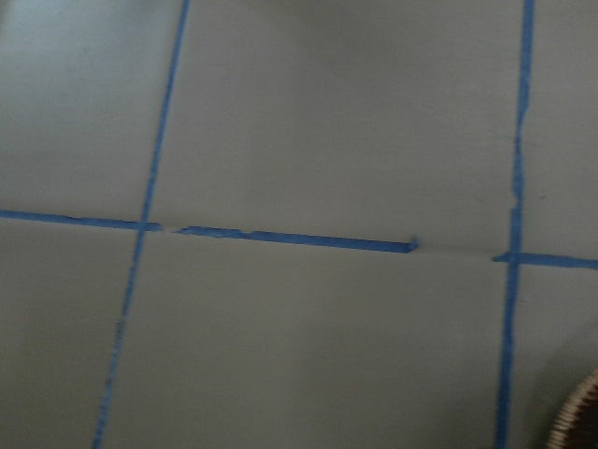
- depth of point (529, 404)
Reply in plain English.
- The distance from the camera to point (529, 404) is 366 millimeters.
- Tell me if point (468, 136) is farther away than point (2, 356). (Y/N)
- N
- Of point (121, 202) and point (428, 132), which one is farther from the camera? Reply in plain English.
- Of point (428, 132) and point (121, 202), the one sitting further away is point (121, 202).
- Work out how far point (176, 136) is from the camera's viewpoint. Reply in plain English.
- Measured from the camera, point (176, 136) is 517 millimeters away.
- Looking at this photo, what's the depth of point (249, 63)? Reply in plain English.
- Point (249, 63) lies at roughly 509 millimeters from the camera.
